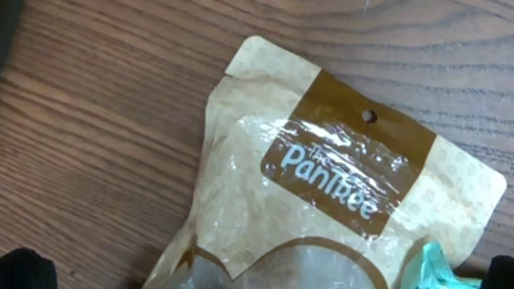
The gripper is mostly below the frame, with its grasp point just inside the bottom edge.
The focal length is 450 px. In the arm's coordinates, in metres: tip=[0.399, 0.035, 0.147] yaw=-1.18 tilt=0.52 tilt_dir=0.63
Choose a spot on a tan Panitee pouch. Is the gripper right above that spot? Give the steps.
Tan Panitee pouch: pixel (335, 186)
Going straight down, the gripper lands at: (296, 196)
Gap right in the picture ≈ 0.019 m
Gap up in the picture ≈ 0.004 m
Picture right, in the arm's axes = (cos(yaw), sin(yaw)) = (cos(-1.18), sin(-1.18)) = (0.381, -0.925)
Picture up, in the arm's axes = (-sin(yaw), cos(yaw)) = (0.925, 0.381)
Move = gap right × picture right + gap up × picture up = 0.019 × (0.381, -0.925) + 0.004 × (0.925, 0.381) = (0.011, -0.016) m
New position = tip + move = (0.399, 0.035) + (0.011, -0.016) = (0.410, 0.019) m
Distance to move = √(0.011² + (-0.016)²) = 0.019 m
Lined up (within 0.02 m)? 0.019 < 0.02, so yes
